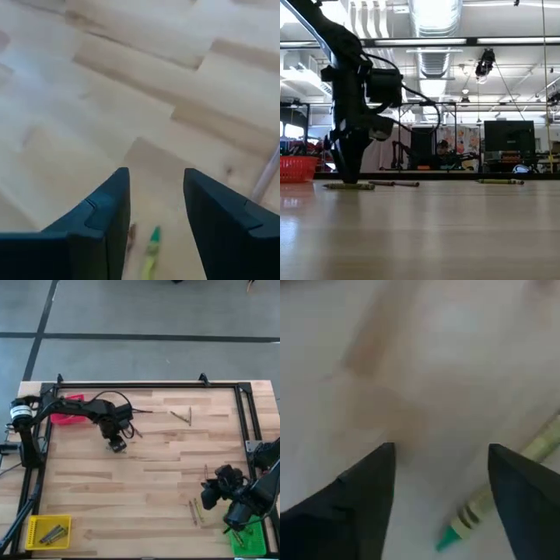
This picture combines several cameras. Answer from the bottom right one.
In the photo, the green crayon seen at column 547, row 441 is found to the right of the gripper.
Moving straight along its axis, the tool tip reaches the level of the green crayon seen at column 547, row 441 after 1.3 cm.
